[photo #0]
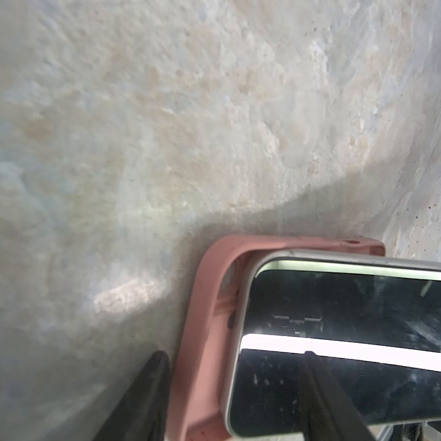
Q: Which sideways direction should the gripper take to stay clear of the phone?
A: left
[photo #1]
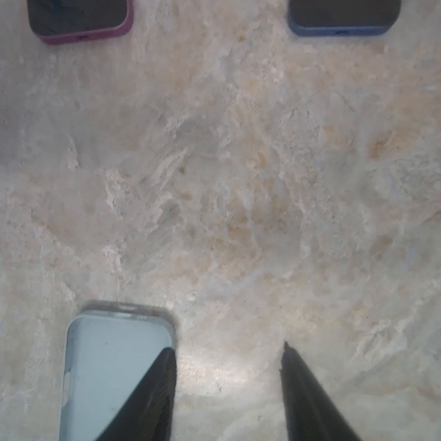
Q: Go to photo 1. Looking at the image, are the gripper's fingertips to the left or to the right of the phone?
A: right
